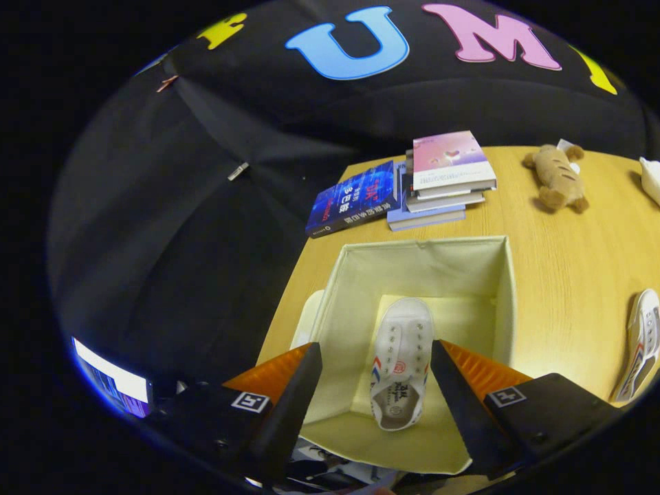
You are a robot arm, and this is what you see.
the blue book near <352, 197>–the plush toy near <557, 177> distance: 47.3 cm
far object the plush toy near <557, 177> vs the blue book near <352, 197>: the blue book
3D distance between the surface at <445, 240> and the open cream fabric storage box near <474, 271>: 7.7 cm
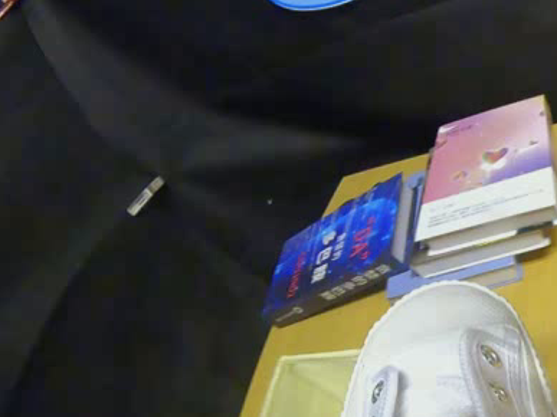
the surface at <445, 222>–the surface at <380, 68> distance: 41.6 cm
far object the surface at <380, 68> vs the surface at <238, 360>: the surface at <238, 360>
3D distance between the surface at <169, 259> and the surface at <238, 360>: 30.4 cm
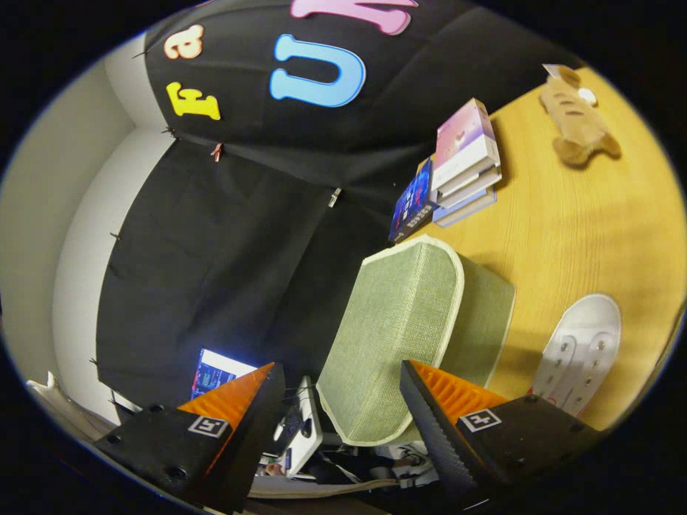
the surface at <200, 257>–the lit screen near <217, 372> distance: 63.4 cm
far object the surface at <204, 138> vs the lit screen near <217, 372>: the surface at <204, 138>
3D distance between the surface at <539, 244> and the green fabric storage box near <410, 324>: 23.1 cm
